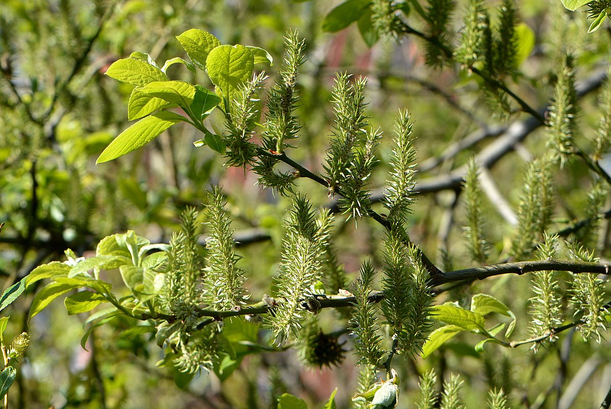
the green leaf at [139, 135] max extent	4.2 cm
